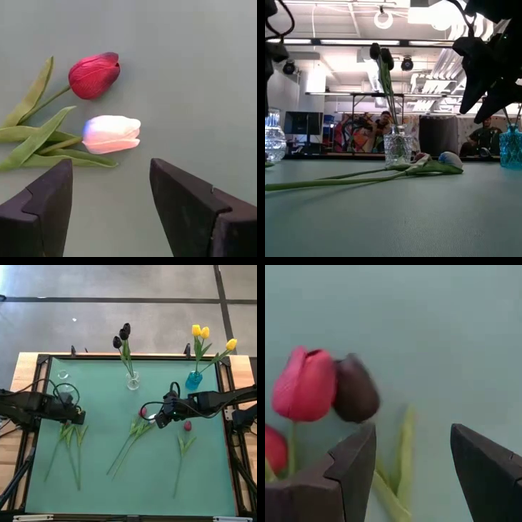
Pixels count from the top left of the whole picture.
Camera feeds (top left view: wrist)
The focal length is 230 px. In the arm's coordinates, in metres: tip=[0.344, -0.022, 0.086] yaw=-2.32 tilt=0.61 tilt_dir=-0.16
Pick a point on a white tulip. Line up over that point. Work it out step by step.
White tulip: at (110, 134)
Going straight down, the gripper lands at: (146, 164)
Offset right in the image ≈ -0.023 m
Offset up in the image ≈ 0.023 m
Image right, in the arm's axes = (cos(yaw), sin(yaw)) = (cos(-2.32), sin(-2.32)) = (-0.681, -0.732)
Image up, in the arm's axes = (-sin(yaw), cos(yaw)) = (0.732, -0.681)
Move = offset right × image right + offset up × image up = -0.023 × (-0.681, -0.732) + 0.023 × (0.732, -0.681) = (0.032, 0.001) m
Goal = tip + move = (0.344, -0.022) + (0.032, 0.001) = (0.376, -0.021) m
Length of the move = √(0.032² + 0.001²) = 0.032 m
Lined up before moving (within 0.02 m)? 0.032 ≥ 0.02, so no
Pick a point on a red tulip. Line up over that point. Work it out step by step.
Red tulip: at (95, 75)
Going straight down, the gripper lands at: (146, 164)
Offset right in the image ≈ -0.036 m
Offset up in the image ≈ 0.073 m
Image right, in the arm's axes = (cos(yaw), sin(yaw)) = (cos(-2.32), sin(-2.32)) = (-0.681, -0.732)
Image up, in the arm's axes = (-sin(yaw), cos(yaw)) = (0.732, -0.681)
Move = offset right × image right + offset up × image up = -0.036 × (-0.681, -0.732) + 0.073 × (0.732, -0.681) = (0.078, -0.023) m
Goal = tip + move = (0.344, -0.022) + (0.078, -0.023) = (0.422, -0.045) m
Length of the move = √(0.078² + (-0.023)²) = 0.081 m
Lined up before moving (within 0.02 m)? 0.081 ≥ 0.02, so no
